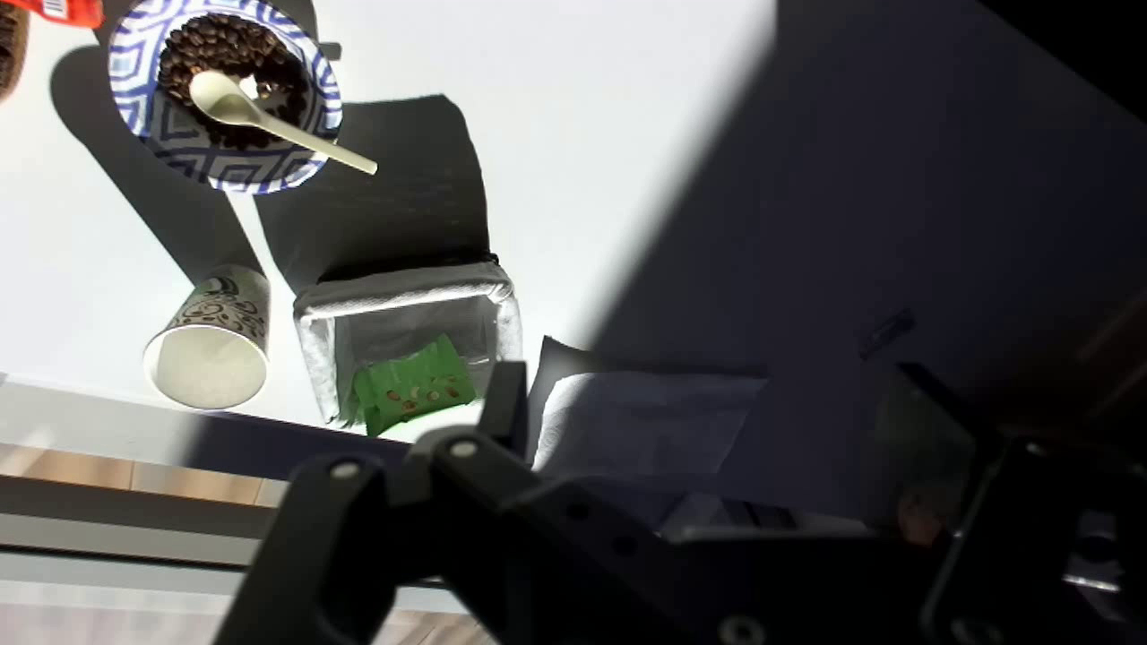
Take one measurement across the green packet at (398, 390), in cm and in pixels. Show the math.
Real span ≈ 10.3 cm
Endpoints: (358, 407), (464, 364)
Span in pixels = √((464 − 358)² + (407 − 364)²) = 114 px
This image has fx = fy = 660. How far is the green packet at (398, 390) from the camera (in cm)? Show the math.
Depth = focal length × real span ÷ span in pixels = 660 × 10.3 ÷ 114 = 59.6 cm
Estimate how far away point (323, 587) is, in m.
0.084
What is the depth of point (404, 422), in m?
0.595
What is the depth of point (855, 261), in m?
0.727
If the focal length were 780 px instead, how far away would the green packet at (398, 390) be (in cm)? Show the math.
Depth = focal length × real span ÷ span in pixels = 780 × 10.3 ÷ 114 = 70.5 cm
